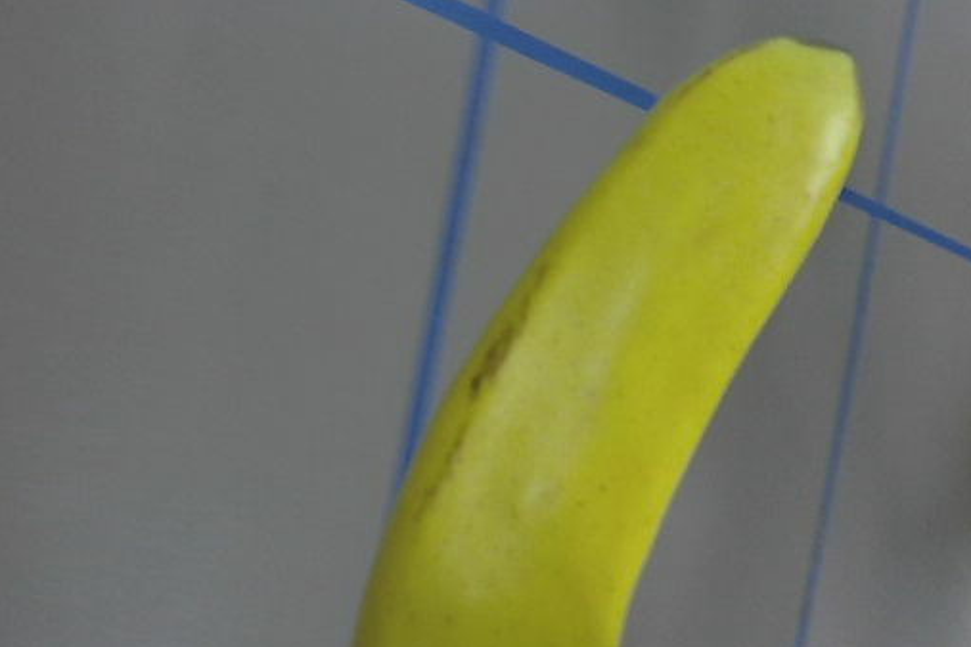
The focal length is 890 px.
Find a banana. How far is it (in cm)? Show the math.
Position in the image: (573, 418)
Edges: (492, 320), (707, 421)
Span in the image = √((707 − 492)² + (421 − 320)²) = 238 px
Physical span ≈ 3.1 cm
Distance from the camera = focal length × physical span ÷ span in the image = 890 × 3.1 ÷ 238 = 11.6 cm
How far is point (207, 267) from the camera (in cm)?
31.8
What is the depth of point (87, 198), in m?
0.289
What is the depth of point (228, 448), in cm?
33.0
